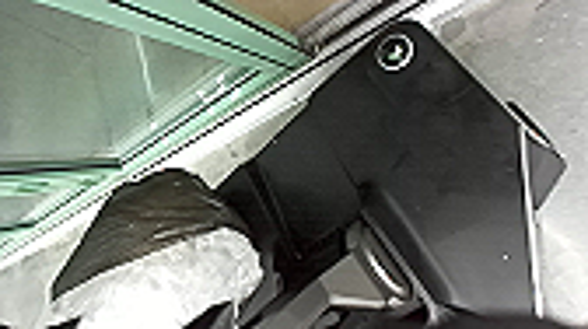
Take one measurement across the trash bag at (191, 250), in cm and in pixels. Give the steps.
Physical size ≈ 23.2 cm
Edges: (78, 250), (253, 250)
Size in pixels = 253 - 78 = 175 px
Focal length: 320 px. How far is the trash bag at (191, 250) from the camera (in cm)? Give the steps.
Depth = focal length × physical size / size in pixels = 320 × 23.2 / 175 = 42.4 cm
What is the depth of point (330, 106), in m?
0.58
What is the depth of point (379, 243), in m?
0.47
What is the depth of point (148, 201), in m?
0.48
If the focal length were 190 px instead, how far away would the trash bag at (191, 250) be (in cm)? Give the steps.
Depth = focal length × physical size / size in pixels = 190 × 23.2 / 175 = 25.2 cm
